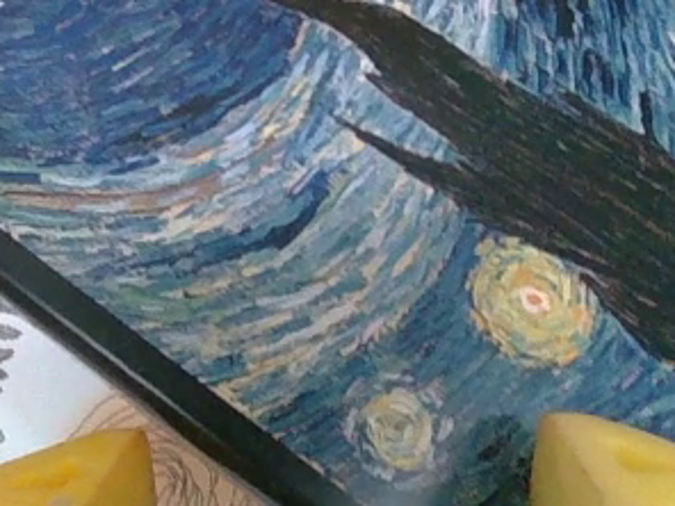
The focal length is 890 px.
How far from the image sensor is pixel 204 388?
99 millimetres

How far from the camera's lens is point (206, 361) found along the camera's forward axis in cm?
10.0

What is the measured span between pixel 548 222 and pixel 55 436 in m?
0.111

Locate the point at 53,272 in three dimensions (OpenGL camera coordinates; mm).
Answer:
(-32, -2, -100)

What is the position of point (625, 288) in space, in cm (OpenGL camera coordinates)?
(3.3, -0.4, -10.4)

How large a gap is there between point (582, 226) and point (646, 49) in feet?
0.093

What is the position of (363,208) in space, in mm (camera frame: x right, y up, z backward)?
(3, 5, -102)

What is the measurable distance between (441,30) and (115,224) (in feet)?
0.161

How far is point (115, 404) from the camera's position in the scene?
6.97 inches

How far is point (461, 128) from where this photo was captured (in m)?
0.109

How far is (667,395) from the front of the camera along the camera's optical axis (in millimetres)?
102

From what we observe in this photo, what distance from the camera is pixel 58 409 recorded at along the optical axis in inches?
6.90

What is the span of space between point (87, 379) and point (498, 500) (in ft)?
0.336

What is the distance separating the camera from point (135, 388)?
10.0 centimetres

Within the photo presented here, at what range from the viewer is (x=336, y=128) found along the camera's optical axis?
0.106m

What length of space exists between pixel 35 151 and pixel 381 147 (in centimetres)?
4.0

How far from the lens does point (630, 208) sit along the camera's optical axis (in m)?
0.108
